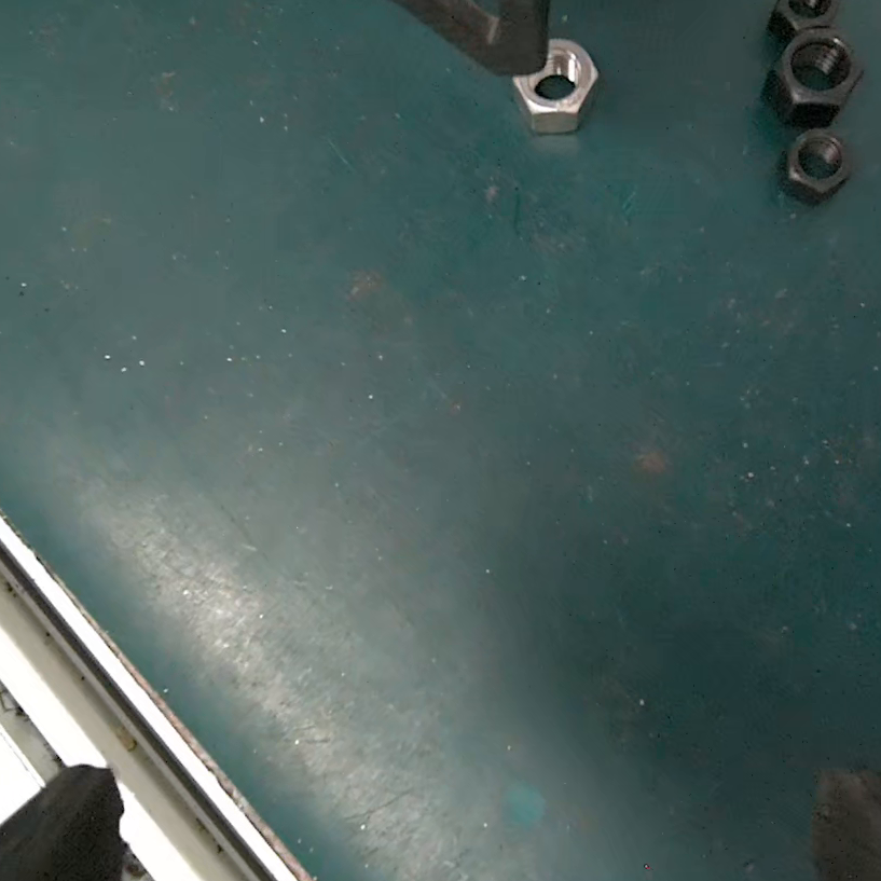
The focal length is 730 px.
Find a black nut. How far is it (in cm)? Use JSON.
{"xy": [810, 83], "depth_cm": 23.1}
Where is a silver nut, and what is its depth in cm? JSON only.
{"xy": [544, 101], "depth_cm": 23.5}
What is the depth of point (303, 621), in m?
0.218
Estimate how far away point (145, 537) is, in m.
0.229
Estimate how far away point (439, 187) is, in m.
0.242
